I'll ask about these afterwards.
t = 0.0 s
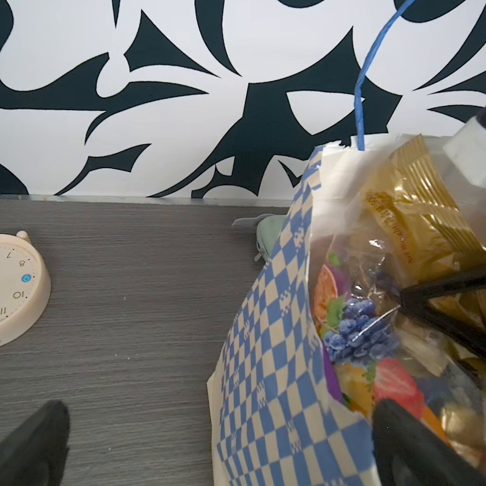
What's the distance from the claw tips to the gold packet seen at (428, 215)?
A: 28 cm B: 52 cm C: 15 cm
C

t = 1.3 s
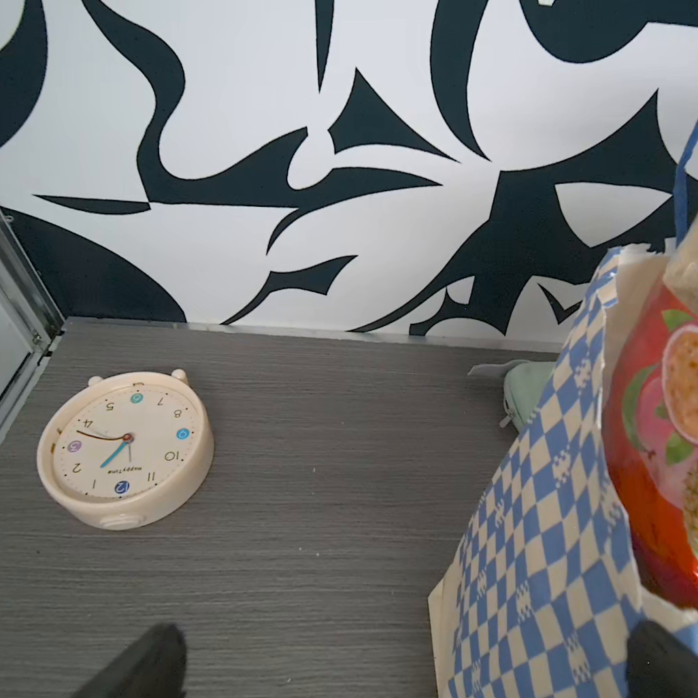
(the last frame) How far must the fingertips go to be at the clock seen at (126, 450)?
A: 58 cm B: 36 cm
B

